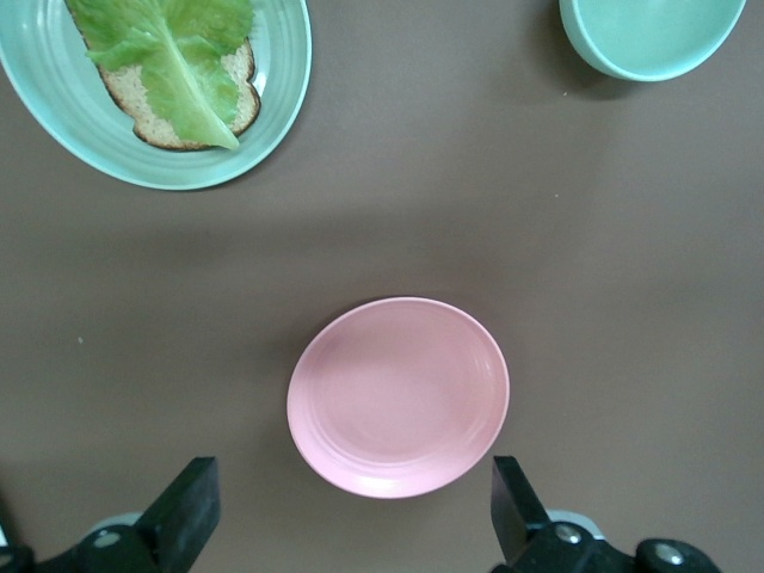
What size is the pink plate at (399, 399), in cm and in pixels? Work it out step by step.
Actual size: about 19.7 cm
Opposite edges: (288, 397), (507, 397)
Apparent size = 507 - 288 = 219 px
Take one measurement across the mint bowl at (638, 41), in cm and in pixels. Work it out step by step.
Actual size: about 10.9 cm
Opposite edges: (571, 40), (724, 40)
Apparent size = 724 - 571 = 153 px
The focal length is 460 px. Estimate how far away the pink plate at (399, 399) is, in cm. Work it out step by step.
Distance from the camera = focal length * actual size / apparent size = 460 * 19.7 / 219 = 41.4 cm
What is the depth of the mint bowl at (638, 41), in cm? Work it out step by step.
Distance from the camera = focal length * actual size / apparent size = 460 * 10.9 / 153 = 32.8 cm
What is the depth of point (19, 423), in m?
0.389
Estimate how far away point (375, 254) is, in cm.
39.2
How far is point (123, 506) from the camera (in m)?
0.424
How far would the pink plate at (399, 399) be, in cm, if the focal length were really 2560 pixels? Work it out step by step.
Distance from the camera = focal length * actual size / apparent size = 2560 * 19.7 / 219 = 230.3 cm
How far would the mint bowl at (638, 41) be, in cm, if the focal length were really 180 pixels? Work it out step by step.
Distance from the camera = focal length * actual size / apparent size = 180 * 10.9 / 153 = 12.8 cm
